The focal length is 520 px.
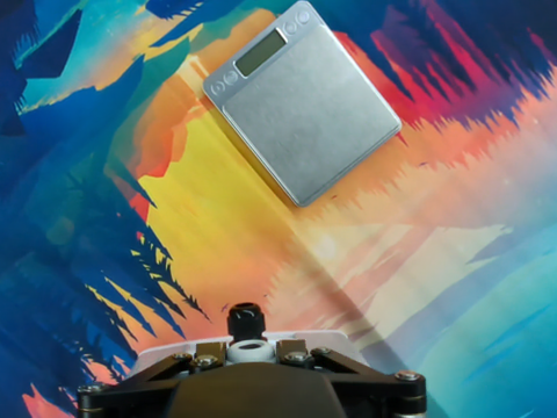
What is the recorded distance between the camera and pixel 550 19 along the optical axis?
452 millimetres

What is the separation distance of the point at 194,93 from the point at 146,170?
0.240 feet

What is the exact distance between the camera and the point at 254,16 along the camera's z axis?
42.5cm

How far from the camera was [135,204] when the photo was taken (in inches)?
16.68

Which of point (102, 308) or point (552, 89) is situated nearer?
point (102, 308)

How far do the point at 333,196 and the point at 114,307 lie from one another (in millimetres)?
203

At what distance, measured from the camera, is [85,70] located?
0.415 m

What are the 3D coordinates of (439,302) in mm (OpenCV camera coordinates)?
(138, 80, 456)

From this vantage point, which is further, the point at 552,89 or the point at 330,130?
the point at 552,89

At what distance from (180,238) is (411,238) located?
7.66 inches

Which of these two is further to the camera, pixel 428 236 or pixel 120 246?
pixel 428 236

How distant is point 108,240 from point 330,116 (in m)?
0.206

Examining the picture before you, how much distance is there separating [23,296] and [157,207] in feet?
0.429

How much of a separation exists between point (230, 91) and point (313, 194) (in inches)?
4.19

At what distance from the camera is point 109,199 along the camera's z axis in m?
0.422

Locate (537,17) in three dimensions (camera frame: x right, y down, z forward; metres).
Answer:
(0.216, -0.159, 0.451)

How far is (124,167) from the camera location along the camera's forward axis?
42.1cm

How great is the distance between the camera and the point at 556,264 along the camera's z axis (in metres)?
0.468

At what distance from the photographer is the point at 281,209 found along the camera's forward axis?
1.424 ft

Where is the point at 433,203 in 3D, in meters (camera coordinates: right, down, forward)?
(0.131, -0.004, 0.450)

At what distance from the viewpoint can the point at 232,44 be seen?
424 millimetres
